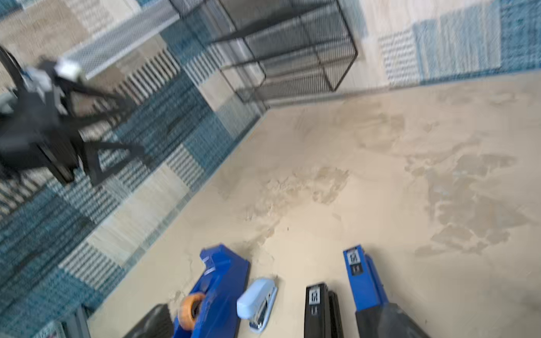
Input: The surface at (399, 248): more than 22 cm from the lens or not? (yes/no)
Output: yes
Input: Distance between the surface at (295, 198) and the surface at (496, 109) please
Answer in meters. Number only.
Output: 0.338
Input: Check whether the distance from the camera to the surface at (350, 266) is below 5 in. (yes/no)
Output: no
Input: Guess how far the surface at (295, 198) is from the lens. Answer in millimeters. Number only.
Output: 487
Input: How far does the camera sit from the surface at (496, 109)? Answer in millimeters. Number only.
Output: 383
